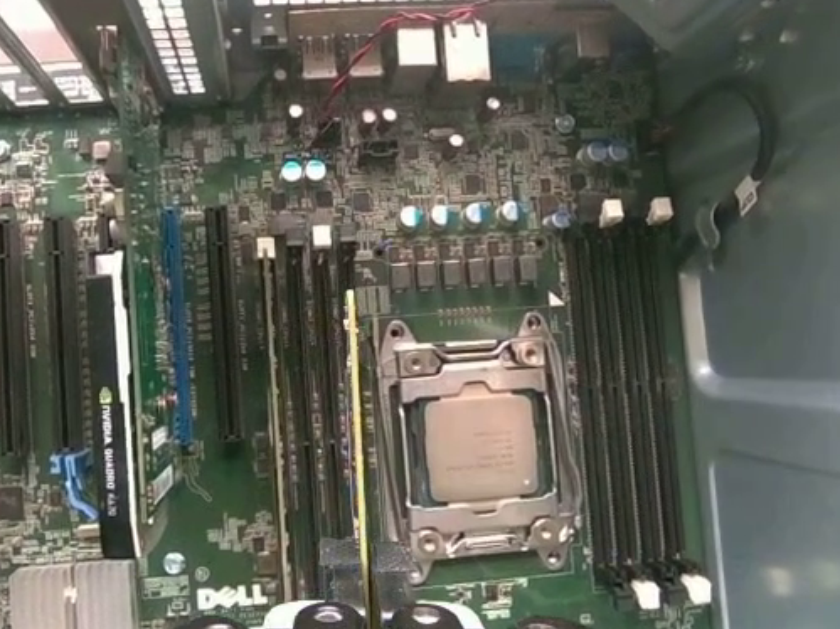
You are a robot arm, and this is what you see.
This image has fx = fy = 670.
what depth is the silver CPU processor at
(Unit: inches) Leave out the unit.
10.2
